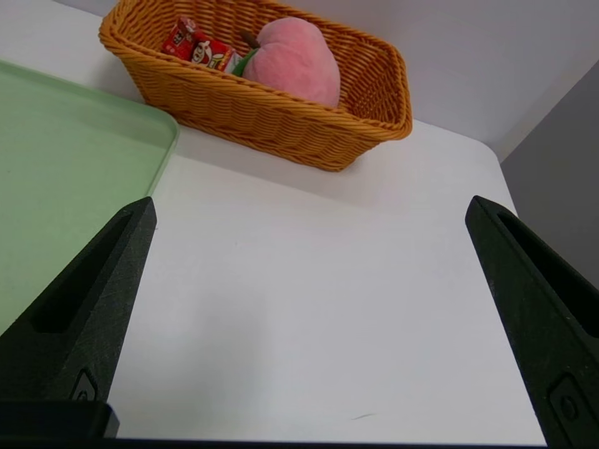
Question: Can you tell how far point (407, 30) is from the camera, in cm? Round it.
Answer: 49 cm

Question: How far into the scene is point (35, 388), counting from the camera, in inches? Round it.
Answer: 2 in

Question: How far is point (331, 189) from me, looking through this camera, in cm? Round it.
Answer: 42 cm

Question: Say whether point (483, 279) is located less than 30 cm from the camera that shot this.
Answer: No

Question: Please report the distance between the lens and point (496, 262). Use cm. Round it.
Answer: 11 cm

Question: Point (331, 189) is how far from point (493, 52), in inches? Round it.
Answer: 11 in

